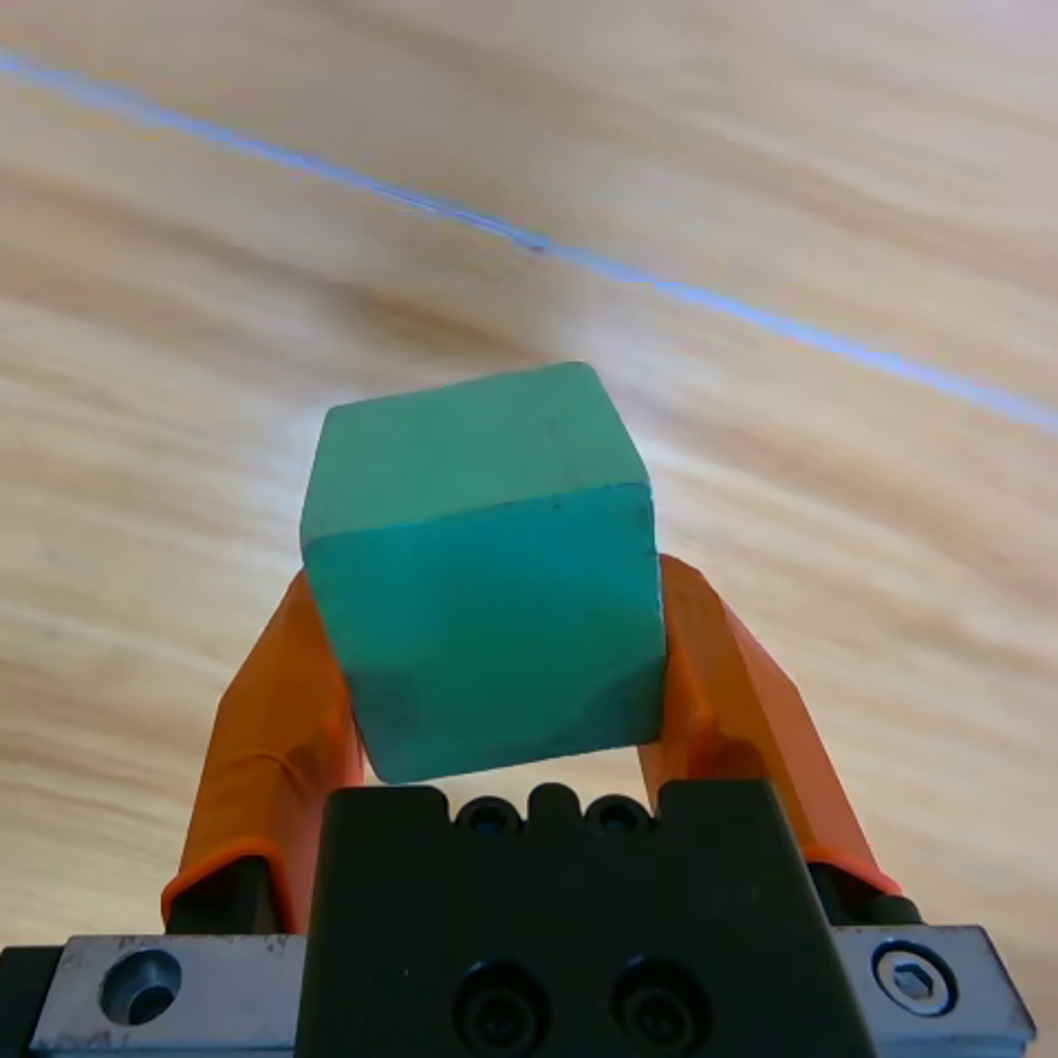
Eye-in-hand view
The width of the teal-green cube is 4.2 cm.
